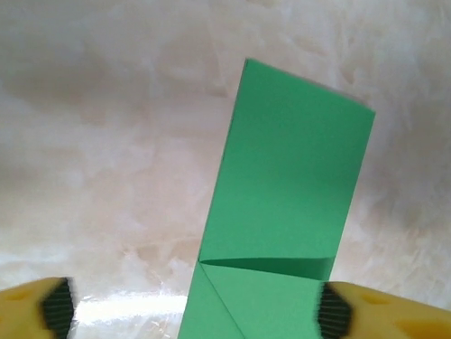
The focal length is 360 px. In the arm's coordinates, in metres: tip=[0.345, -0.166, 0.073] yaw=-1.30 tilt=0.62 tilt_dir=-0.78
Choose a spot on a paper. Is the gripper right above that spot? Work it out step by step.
Paper: pixel (299, 136)
Spot straight below the gripper: (118, 231)
Gap right in the picture ≈ 0.097 m
Gap up in the picture ≈ 0.035 m
Picture right, in the arm's axes = (cos(yaw), sin(yaw)) = (cos(-1.30), sin(-1.30)) = (0.267, -0.964)
Picture up, in the arm's axes = (-sin(yaw), cos(yaw)) = (0.964, 0.267)
Move = gap right × picture right + gap up × picture up = 0.097 × (0.267, -0.964) + 0.035 × (0.964, 0.267) = (0.060, -0.084) m
Target = tip + move = (0.345, -0.166) + (0.060, -0.084) = (0.405, -0.250) m
Length of the move = √(0.060² + (-0.084)²) = 0.103 m
Lined up (within 0.02 m)? 0.103 ≥ 0.02, so no
